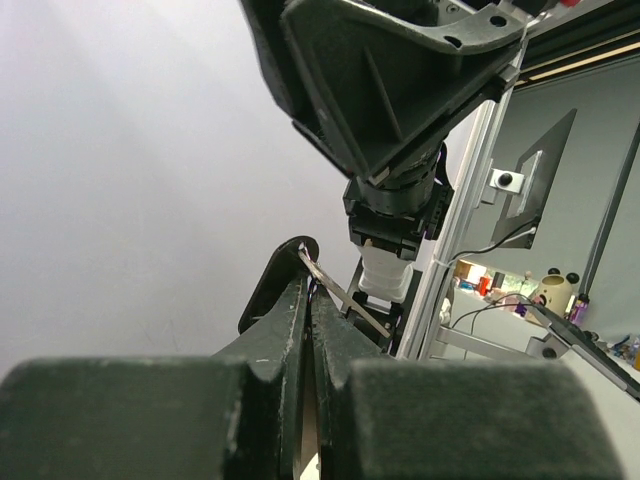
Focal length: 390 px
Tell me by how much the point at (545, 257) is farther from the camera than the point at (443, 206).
Looks like 2793 mm.
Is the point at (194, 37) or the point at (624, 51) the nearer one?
Looks like the point at (194, 37).
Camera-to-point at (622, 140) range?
I'd estimate 2824 mm.
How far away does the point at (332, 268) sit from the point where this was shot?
Around 727 mm.
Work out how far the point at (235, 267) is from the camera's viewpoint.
Looks like 681 mm.
